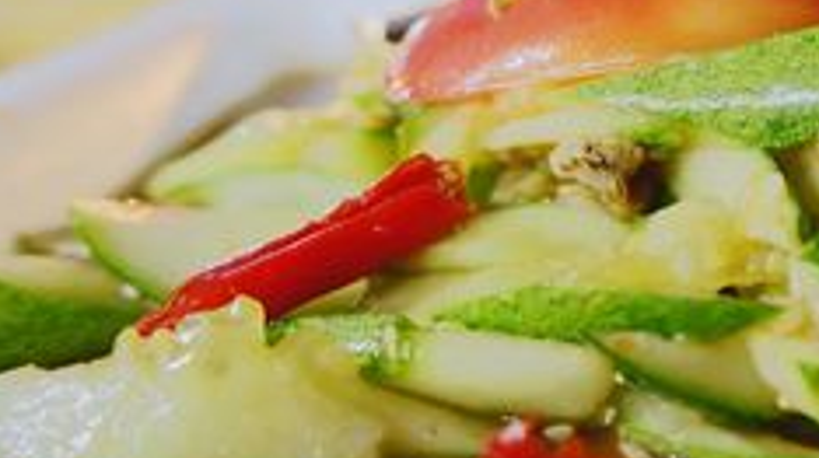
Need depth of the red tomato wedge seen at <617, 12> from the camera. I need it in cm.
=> 31.3
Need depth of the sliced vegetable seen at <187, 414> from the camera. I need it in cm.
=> 27.0
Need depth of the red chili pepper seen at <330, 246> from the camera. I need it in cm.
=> 29.3
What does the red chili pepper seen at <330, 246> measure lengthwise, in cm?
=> 4.1
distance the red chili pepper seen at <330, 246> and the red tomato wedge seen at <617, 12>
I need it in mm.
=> 46
